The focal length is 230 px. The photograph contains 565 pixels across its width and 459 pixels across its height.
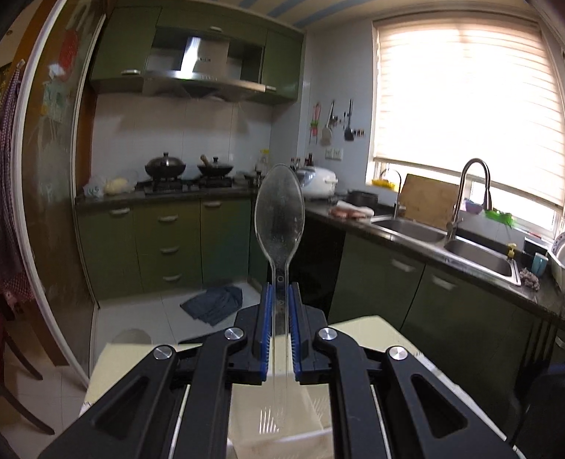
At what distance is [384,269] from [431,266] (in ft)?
0.69

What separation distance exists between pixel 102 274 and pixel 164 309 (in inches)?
20.73

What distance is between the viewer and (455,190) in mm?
992

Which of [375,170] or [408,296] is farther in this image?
[375,170]

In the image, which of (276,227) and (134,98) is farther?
(134,98)

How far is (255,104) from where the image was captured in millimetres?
2037

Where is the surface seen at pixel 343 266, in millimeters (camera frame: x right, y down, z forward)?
(288, 174, 1038)

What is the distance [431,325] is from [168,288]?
1653 millimetres

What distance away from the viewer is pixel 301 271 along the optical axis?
4.278ft

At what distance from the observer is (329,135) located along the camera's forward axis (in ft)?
5.64

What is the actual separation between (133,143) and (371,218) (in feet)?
6.03

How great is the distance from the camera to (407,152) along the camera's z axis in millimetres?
1268

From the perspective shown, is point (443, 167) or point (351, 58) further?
point (351, 58)

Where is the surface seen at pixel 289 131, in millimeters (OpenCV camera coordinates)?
(67, -913, 1981)

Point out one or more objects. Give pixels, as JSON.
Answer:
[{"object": "clear plastic spoon", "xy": [280, 217]}, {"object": "white utensil holder", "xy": [281, 424]}]

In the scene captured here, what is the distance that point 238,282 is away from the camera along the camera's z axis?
189.8cm

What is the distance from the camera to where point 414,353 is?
351 mm

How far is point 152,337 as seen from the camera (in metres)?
1.13
